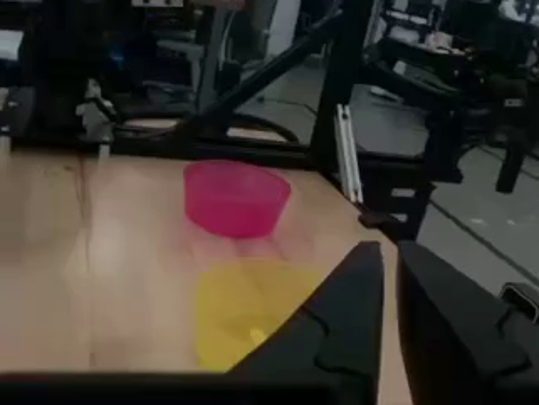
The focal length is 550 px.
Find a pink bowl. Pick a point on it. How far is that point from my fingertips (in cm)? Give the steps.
Where the fingertips would meet: at (398, 271), depth ~ 11.0 cm
Pink bowl: at (237, 195), depth ~ 61.1 cm
Ahead = object depth - fingertip depth = 61.1 - 11.0 = 50.1 cm
Right of the fingertips ~ -13.4 cm
Down from the fingertips ~ 0.2 cm
Distance = sqrt(ahead**2 + right**2 + down**2) = sqrt(50.1**2 + (-13.4)**2 + 0.2**2) = 51.9 cm
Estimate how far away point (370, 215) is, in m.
0.709
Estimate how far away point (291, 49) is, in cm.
78.3
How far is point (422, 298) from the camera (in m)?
0.083
